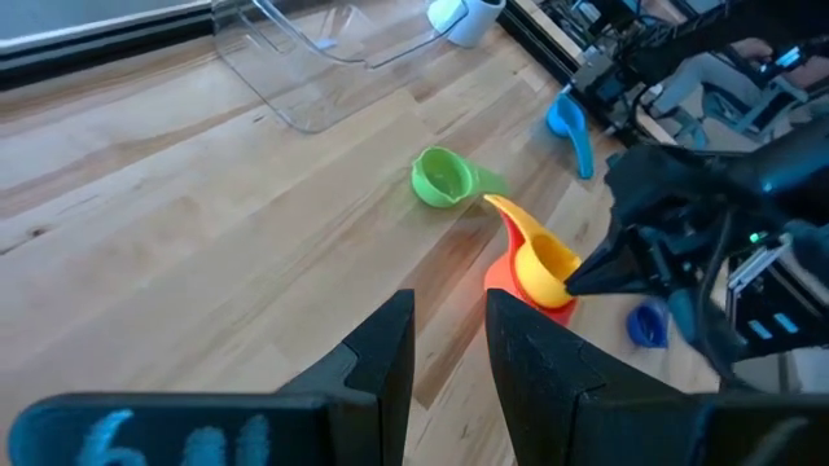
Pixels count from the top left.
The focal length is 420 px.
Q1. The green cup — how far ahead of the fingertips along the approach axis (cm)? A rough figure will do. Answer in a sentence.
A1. The green cup is 37 cm ahead.

